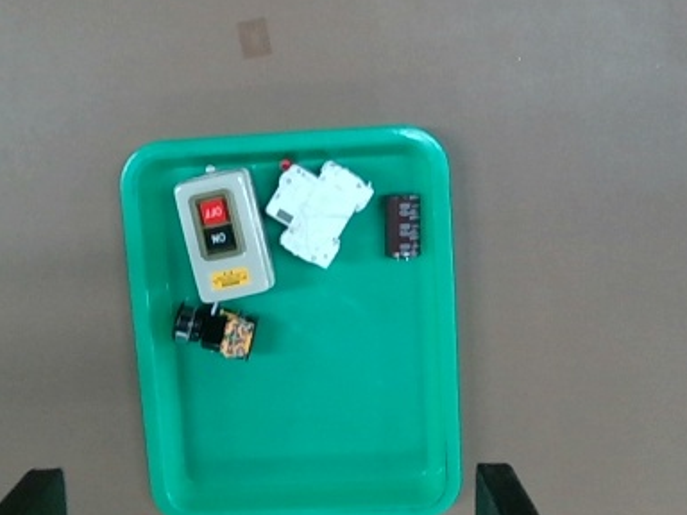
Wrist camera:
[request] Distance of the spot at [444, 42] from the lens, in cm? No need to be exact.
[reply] 55
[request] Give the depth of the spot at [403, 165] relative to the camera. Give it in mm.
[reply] 567
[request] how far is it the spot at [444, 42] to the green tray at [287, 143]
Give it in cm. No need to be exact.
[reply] 15
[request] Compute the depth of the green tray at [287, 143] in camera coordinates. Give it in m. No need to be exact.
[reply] 0.55
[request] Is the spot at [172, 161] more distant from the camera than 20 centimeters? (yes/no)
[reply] Yes
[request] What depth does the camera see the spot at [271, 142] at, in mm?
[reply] 551
